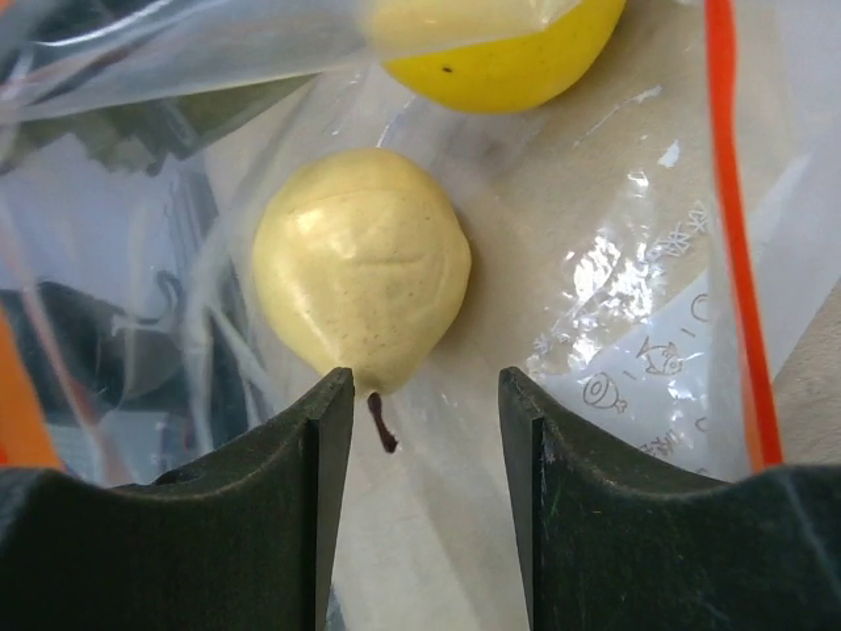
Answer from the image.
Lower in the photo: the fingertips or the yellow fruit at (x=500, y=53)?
In the photo, the fingertips appear lower than the yellow fruit at (x=500, y=53).
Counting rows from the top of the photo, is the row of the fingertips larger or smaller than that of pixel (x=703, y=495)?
The row number is smaller for the fingertips.
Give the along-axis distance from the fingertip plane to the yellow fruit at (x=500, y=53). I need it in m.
The yellow fruit at (x=500, y=53): 0.055 meters.
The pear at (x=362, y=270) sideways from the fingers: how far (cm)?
Approximately 1.9 centimeters to the left.
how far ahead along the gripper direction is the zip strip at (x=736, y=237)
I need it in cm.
Approx. 1.3 centimeters.
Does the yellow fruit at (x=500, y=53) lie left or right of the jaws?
Right for the yellow fruit at (x=500, y=53).
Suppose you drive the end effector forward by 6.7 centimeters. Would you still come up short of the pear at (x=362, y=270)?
No
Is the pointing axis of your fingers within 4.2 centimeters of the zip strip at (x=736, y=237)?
No
